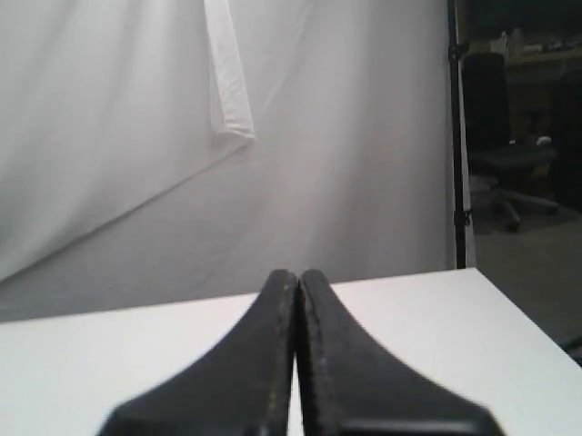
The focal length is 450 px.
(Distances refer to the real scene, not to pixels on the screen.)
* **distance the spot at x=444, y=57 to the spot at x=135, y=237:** 91.8 cm.
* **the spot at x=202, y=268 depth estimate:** 117.9 cm.
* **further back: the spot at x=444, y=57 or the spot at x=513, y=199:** The spot at x=513, y=199.
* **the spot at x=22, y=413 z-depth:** 50.4 cm.
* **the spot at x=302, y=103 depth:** 113.4 cm.
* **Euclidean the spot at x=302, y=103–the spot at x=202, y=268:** 50.2 cm.
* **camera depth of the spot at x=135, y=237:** 113.0 cm.
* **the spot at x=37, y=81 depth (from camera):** 99.5 cm.
